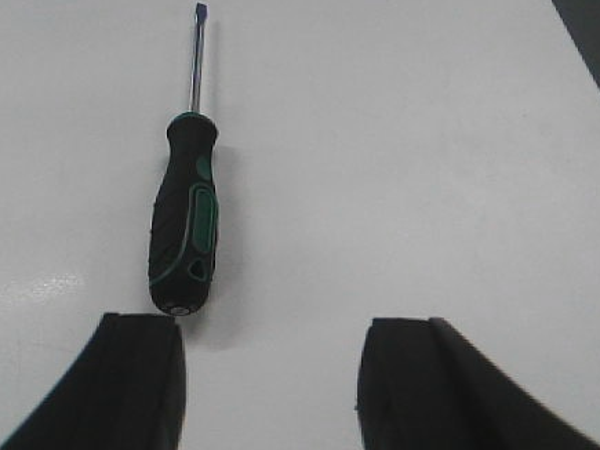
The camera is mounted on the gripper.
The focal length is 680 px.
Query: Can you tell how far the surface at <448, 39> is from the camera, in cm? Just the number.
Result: 38.6
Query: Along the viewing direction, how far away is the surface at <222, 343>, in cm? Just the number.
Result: 29.9
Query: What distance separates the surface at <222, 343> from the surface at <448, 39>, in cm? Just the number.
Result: 21.4
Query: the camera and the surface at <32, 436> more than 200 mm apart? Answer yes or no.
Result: No.
